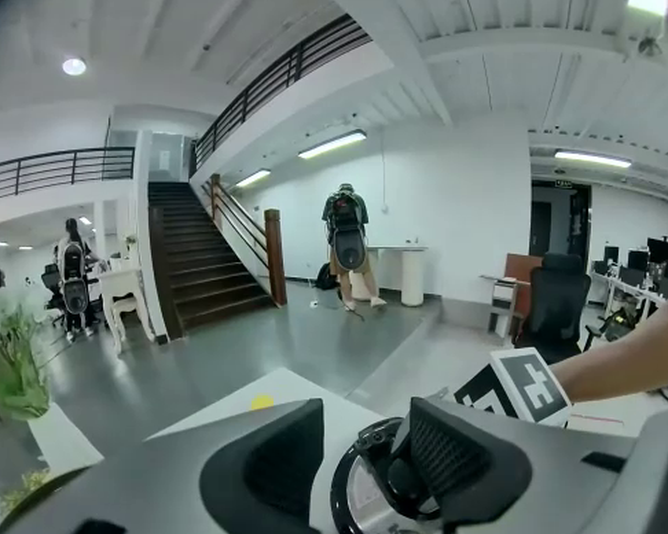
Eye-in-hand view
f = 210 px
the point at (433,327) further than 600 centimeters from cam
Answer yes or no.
No.
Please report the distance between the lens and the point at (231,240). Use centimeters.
370 centimeters.
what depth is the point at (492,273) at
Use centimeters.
218 centimeters.
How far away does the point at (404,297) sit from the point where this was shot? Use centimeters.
258 centimeters.
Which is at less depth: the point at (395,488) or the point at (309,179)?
The point at (395,488).
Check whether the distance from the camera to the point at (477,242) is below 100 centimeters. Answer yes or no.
No.
